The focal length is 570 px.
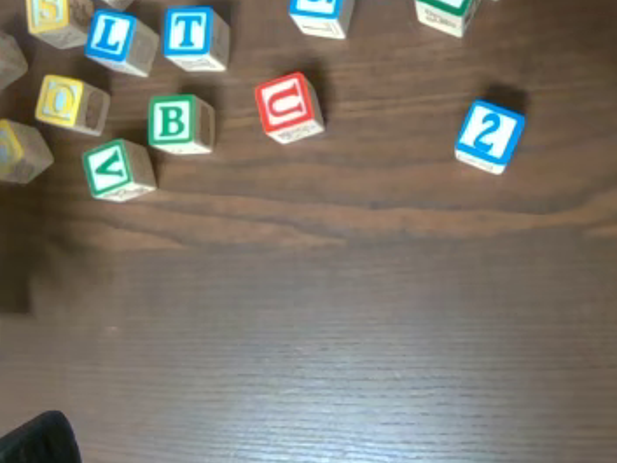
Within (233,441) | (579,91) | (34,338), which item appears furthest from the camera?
(34,338)

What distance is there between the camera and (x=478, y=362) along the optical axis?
0.33 m

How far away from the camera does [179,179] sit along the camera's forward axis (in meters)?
0.38

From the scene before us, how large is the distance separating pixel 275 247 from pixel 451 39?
167mm

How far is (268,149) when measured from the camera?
0.36 m

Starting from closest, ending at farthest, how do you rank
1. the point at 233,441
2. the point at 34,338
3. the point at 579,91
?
the point at 579,91 → the point at 233,441 → the point at 34,338

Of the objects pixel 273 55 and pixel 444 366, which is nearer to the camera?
pixel 444 366

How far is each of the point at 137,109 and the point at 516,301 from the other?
275mm

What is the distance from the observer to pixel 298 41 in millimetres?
363

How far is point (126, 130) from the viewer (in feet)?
1.29

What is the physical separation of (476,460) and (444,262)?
0.12m

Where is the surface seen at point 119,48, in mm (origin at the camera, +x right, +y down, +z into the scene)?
(-117, -115, 361)

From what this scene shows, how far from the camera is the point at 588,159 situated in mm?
315

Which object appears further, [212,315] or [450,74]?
[212,315]

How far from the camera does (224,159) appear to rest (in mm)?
372

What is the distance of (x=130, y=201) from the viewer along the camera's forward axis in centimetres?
38.8

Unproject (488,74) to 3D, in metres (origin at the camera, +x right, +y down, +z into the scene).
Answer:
(0.108, -0.094, 0.332)

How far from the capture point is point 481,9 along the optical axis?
1.098 ft

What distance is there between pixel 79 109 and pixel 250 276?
0.501 ft

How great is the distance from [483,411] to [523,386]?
1.07 inches

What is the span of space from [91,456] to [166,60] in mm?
271

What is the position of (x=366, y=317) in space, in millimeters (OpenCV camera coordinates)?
(36, 52, 344)

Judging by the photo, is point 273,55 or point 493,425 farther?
point 273,55
